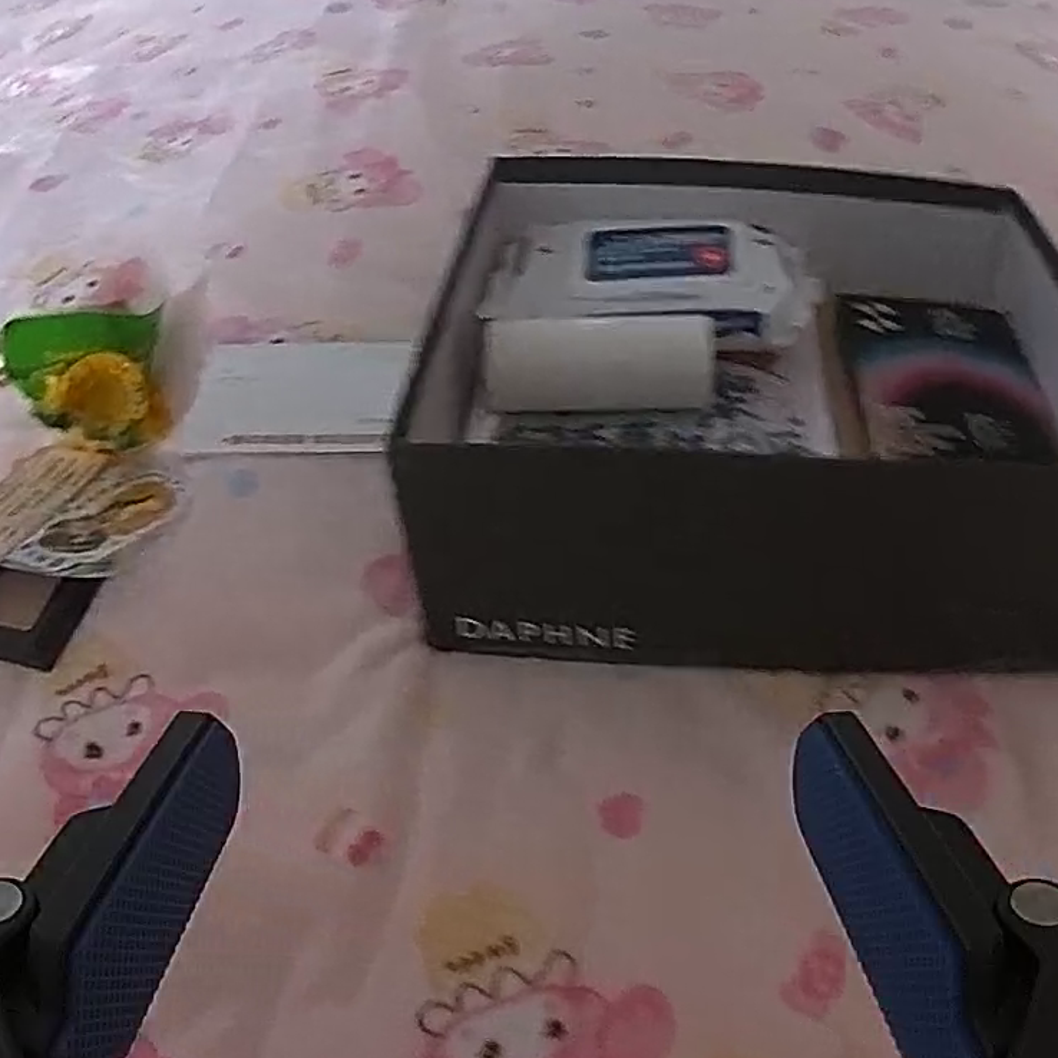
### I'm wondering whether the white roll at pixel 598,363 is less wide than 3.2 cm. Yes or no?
no

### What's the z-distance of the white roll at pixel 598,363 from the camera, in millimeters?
Depth: 386 mm.

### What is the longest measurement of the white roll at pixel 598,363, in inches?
I make the white roll at pixel 598,363 about 4.0 in.

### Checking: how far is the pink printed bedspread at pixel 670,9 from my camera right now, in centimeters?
It's 86.4 cm away.

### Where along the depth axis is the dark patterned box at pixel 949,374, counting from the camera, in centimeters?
The depth is 40.7 cm.

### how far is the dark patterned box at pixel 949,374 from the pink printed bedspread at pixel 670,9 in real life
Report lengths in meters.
approx 0.658 m

